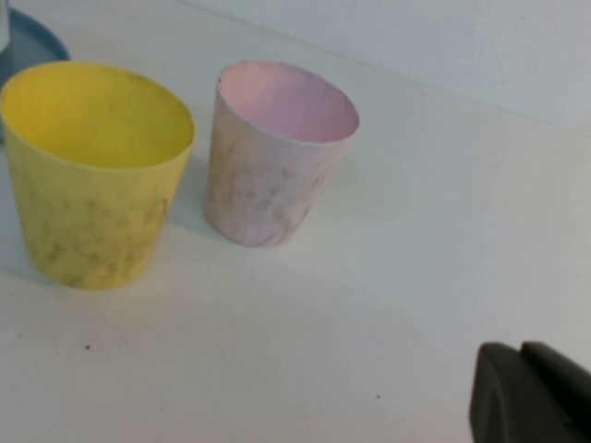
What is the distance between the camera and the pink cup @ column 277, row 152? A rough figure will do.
Approximately 0.31 metres
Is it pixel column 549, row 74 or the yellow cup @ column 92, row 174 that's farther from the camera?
Pixel column 549, row 74
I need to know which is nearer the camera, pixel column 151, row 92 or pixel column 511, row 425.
Pixel column 511, row 425
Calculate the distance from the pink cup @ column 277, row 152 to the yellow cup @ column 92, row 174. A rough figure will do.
Approximately 0.11 metres
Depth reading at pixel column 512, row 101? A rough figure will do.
Approximately 0.70 metres
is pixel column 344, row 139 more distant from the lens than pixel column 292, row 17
No
